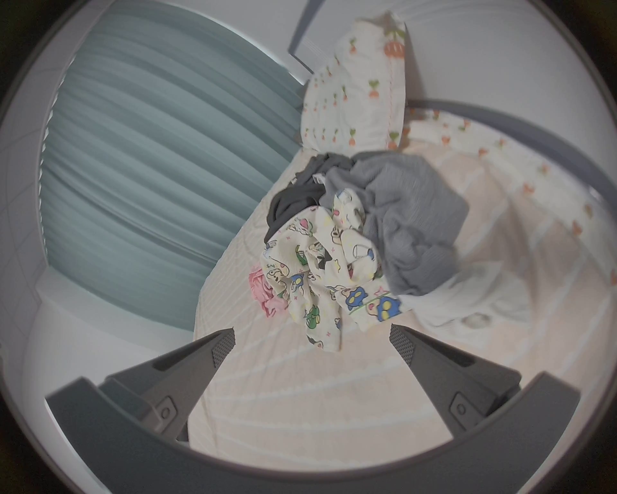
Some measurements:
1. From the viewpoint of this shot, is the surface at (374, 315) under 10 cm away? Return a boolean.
False
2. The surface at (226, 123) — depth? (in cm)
92.9 cm
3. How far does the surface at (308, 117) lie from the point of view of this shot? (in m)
0.644 m
